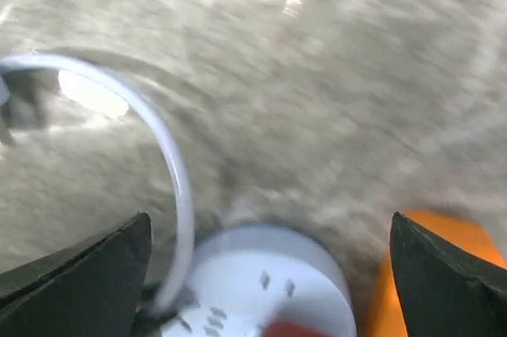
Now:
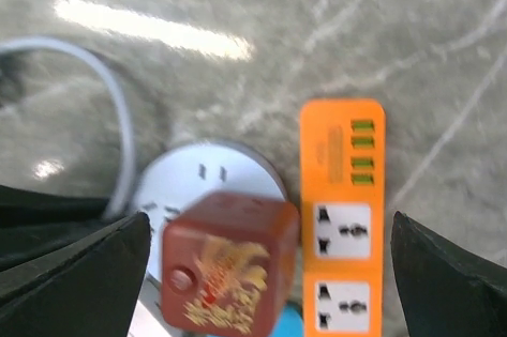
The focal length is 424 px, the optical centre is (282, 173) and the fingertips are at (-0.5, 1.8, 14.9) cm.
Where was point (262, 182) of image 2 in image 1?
[332, 301]
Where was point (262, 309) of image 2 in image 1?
out of view
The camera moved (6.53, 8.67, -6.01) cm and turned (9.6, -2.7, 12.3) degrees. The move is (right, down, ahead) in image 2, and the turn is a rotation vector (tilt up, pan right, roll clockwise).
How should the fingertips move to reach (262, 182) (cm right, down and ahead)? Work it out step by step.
Same point in image 1: (332, 301)
Lens distortion: small
Corrected for the turn = (332, 301) rotated by (-9.6, 2.7, -12.3) degrees = (392, 367)
Shift in y = 367 - 182 = 185 px
Pixels from centre = 367 - 173 = 194 px
Depth = (focal length × move down - pixels from centre × move ahead) / shift = (424 × 8.67 - 194 × (-6.01)) / 185 = (3676.08 - (-1165.94)) / 185 = 4842.02 / 185 = 26.2 cm
Right of the camera = (x - centre x) × depth / focal length = (262 - 282) × 26.2 / 424 = -1.2 cm
Down from the camera = (y - centre y) × depth / focal length = (182 - 173) × 26.2 / 424 = 0.6 cm
From the fingertips = (right, down, depth) - fingertips = (-1.2, 0.6, 26.2) - (-0.5, 1.8, 14.9) = (-0.7, -1.2, 11.3) cm
Would the fingertips close on that exact spot? no
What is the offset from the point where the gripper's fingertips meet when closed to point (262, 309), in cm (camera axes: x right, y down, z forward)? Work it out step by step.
Same point in image 1: out of view, so can't triangulate
Estimated depth ≈ 19.0 cm
Right of the camera = (x - centre x) × depth / focal length = (262 - 282) × 19.0 / 424 = -0.9 cm
Down from the camera = (y - centre y) × depth / focal length = (309 - 173) × 19.0 / 424 = 6.1 cm
From the fingertips = (right, down, depth) - fingertips = (-0.9, 6.1, 19.0) - (-0.5, 1.8, 14.9) = (-0.4, 4.3, 4.1) cm
Would the fingertips close on that exact spot? no
